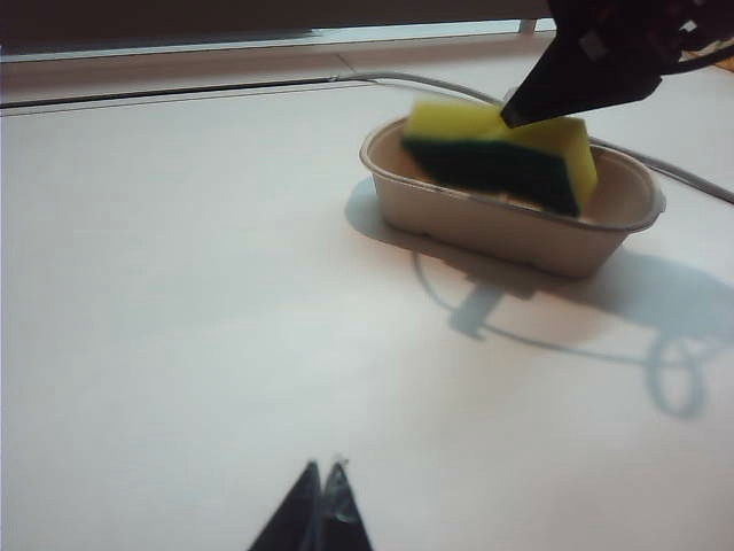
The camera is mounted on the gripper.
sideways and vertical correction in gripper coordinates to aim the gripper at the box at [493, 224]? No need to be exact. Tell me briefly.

Move 78 mm to the right and 46 mm down.

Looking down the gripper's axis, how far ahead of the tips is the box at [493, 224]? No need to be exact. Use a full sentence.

The axial distance from the jaws to the box at [493, 224] is 227 mm.

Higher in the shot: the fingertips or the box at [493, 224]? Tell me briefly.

In the shot, the box at [493, 224] appears higher than the fingertips.

